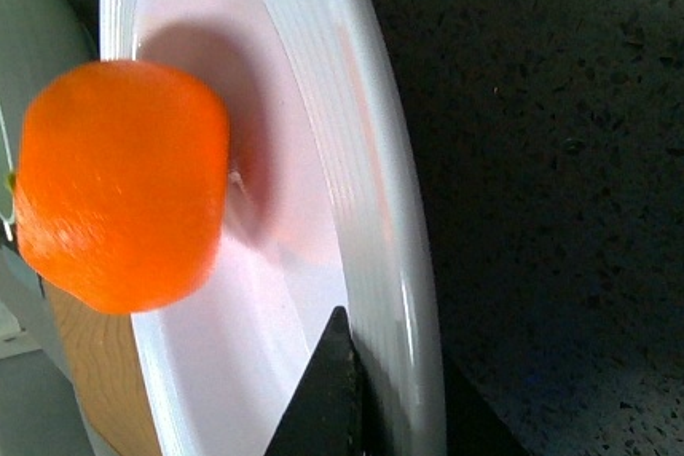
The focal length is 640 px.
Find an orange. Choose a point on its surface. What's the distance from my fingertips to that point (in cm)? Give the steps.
Where the fingertips would meet: at (355, 324), depth ≈ 10.0 cm
Orange: at (125, 137), depth ≈ 15.0 cm
Ahead = object depth − fingertip depth = 15.0 − 10.0 = 5.0 cm
Right of the fingertips ≈ -5.1 cm
Down from the fingertips ≈ -3.3 cm
Distance = √(ahead² + right² + down²) = √(5.0² + (-5.1)² + (-3.3)²) = 7.9 cm
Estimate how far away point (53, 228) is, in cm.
15.0
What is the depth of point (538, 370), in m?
0.14
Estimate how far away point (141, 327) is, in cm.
23.9
